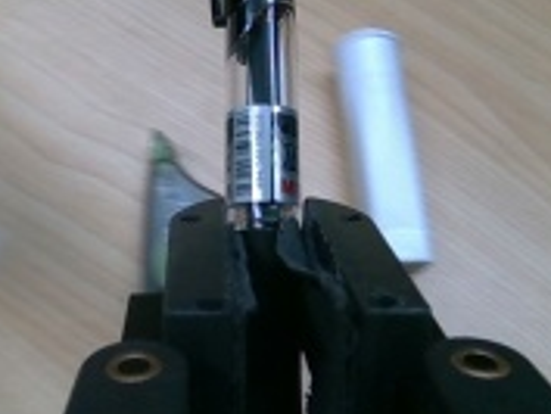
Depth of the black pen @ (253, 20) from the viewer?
I'd say 9.4 centimetres.
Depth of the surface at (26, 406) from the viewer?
I'd say 21.0 centimetres.
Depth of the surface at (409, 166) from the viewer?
I'd say 24.1 centimetres.
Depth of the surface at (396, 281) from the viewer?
I'd say 8.1 centimetres.
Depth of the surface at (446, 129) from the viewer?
I'd say 27.5 centimetres.
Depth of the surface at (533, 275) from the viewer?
I'd say 25.6 centimetres.
